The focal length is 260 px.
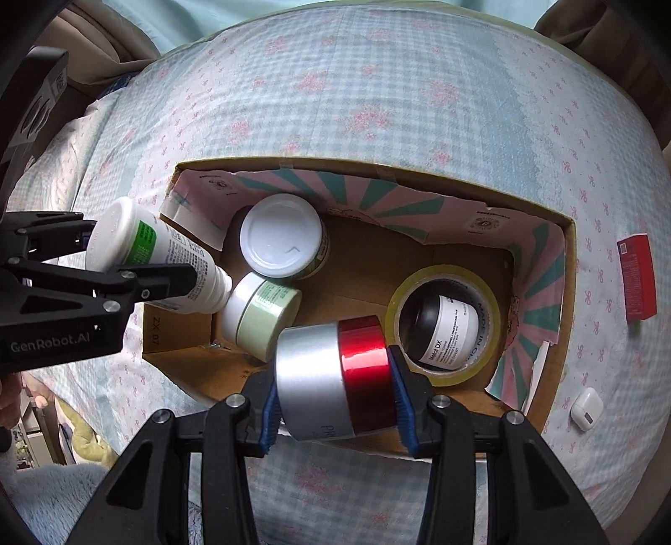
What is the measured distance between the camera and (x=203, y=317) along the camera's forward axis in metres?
0.235

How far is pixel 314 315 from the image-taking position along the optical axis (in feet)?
0.773

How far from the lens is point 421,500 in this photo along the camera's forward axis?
196 millimetres

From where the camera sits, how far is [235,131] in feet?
0.897

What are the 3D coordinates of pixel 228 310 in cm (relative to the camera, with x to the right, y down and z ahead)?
(-8.1, 1.7, 18.2)

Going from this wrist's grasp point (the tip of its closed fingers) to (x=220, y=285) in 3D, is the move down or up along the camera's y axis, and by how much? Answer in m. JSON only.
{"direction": "up", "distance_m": 0.038}

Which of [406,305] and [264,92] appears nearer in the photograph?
[406,305]

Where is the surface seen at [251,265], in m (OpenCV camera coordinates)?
(-0.066, -0.017, 0.195)

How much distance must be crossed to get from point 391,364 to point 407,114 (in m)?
0.263

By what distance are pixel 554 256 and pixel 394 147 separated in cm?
18.1

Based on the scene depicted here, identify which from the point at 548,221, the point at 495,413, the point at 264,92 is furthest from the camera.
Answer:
the point at 264,92

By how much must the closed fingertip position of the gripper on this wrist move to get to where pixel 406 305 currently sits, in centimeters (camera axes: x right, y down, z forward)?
(5.1, -2.3, 5.7)

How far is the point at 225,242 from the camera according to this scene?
0.252 metres

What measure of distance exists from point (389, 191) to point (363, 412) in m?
0.130

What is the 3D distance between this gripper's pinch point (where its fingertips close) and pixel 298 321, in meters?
0.115

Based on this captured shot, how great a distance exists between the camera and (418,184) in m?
0.138

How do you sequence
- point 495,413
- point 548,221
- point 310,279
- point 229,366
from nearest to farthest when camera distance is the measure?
point 548,221, point 495,413, point 229,366, point 310,279

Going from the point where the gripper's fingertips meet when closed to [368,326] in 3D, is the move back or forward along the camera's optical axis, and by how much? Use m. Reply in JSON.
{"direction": "back", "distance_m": 0.029}

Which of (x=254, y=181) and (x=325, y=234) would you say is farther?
(x=325, y=234)

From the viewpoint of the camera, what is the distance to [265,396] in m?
0.079

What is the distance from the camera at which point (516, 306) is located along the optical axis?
18.2 centimetres

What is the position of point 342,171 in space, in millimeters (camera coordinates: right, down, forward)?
(5, -72, 148)

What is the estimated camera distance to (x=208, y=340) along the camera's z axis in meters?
0.243

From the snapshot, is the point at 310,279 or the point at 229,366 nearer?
the point at 229,366

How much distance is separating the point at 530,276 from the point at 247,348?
0.233 m

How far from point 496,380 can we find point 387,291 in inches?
5.08

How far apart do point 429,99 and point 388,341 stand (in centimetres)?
26.8
